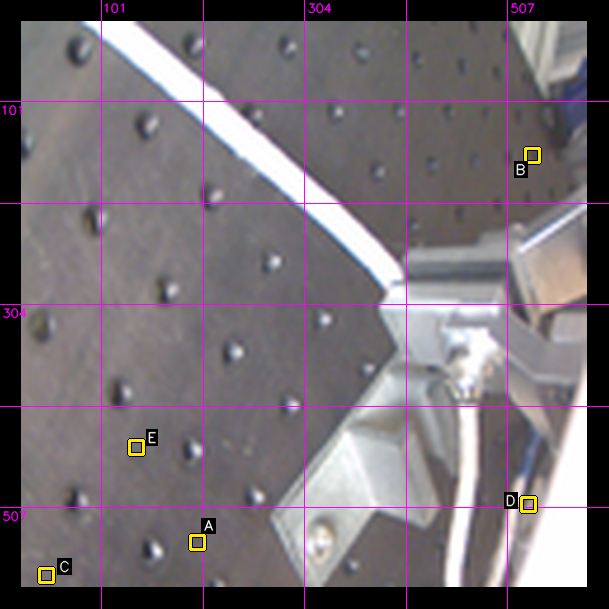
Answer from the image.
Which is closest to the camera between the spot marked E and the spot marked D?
the spot marked E

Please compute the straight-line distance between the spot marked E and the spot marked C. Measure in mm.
36 mm

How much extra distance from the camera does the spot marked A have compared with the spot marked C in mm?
27 mm

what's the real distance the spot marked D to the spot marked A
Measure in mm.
192 mm

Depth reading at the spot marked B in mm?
269 mm

